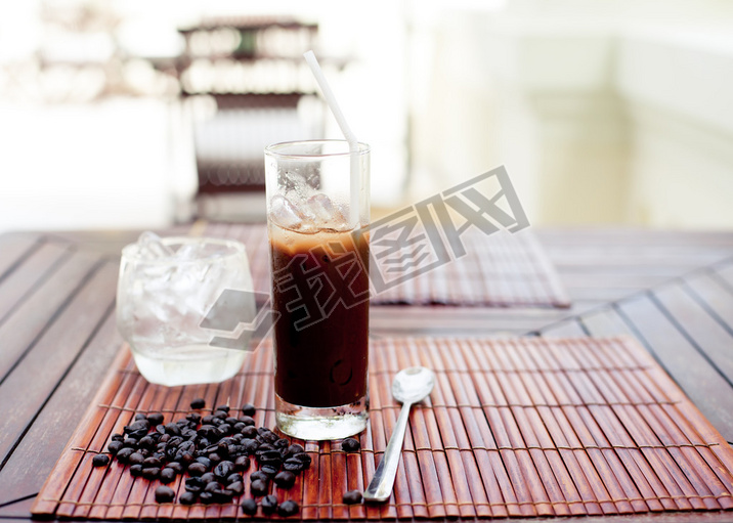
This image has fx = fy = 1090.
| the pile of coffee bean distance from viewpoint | 550 mm |
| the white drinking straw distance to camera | 533 mm |
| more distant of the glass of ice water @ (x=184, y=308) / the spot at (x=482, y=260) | the spot at (x=482, y=260) |
